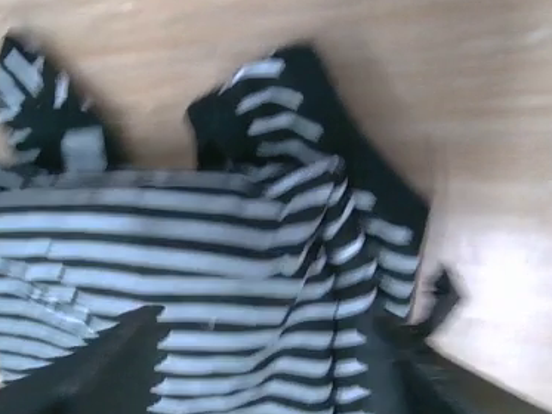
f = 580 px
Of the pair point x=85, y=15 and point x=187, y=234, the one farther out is point x=85, y=15.
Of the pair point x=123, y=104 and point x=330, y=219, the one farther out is point x=123, y=104.
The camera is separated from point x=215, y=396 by 8 inches.
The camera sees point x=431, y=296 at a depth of 8 inches.
